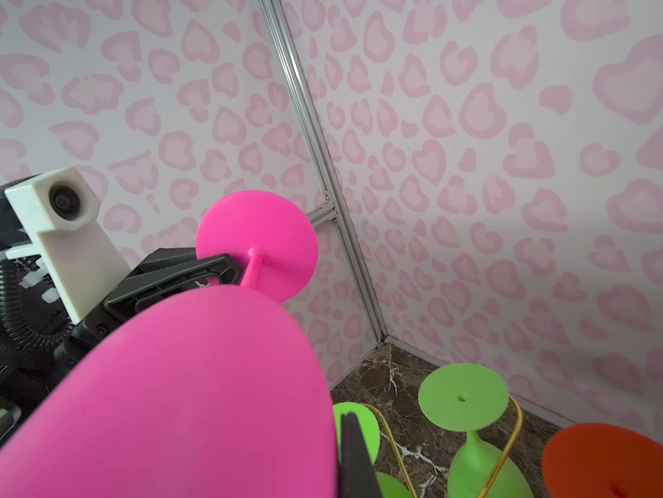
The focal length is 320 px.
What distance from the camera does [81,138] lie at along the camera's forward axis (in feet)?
1.836

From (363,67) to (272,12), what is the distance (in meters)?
0.258

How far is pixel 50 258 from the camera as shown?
0.182m

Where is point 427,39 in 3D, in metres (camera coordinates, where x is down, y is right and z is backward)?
(-0.297, 0.147, -0.483)

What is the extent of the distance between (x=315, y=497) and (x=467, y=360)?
29.59 inches

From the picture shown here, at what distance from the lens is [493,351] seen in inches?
25.31

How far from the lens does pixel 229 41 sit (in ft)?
2.198

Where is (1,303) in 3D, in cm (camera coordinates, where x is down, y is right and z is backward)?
(3.4, -22.0, -21.2)

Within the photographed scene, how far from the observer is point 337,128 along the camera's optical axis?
72.6 cm

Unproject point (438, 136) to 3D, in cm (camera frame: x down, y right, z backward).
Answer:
(-17.8, 18.1, -53.7)

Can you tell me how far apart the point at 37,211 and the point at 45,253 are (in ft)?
0.076

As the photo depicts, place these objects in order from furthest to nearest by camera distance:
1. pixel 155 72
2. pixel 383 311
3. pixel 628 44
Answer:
1. pixel 383 311
2. pixel 155 72
3. pixel 628 44

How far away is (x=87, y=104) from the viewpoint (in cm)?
55.9

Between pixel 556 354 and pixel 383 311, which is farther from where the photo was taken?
pixel 383 311

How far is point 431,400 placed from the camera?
286 mm

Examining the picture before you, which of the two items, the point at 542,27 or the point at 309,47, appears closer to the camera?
the point at 542,27

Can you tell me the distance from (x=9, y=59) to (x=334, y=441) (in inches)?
29.07

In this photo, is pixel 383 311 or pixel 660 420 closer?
pixel 660 420

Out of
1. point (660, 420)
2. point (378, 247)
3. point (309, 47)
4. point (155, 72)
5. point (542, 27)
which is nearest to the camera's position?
point (542, 27)

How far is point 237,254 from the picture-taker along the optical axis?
0.195 metres

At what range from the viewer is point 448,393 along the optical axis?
0.287m

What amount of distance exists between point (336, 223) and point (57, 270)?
685 millimetres

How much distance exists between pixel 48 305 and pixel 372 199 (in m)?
0.605
